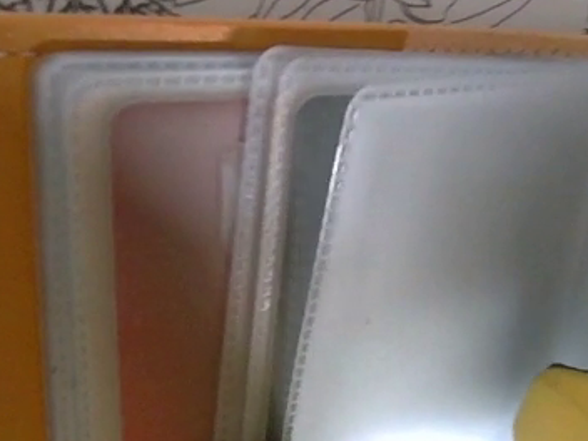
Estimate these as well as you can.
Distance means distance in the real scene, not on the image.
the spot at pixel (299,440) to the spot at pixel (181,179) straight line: 4.5 centimeters
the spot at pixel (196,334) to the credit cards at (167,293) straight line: 0.8 centimeters
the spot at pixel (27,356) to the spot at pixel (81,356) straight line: 0.6 centimeters
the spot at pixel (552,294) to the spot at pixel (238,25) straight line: 7.1 centimeters
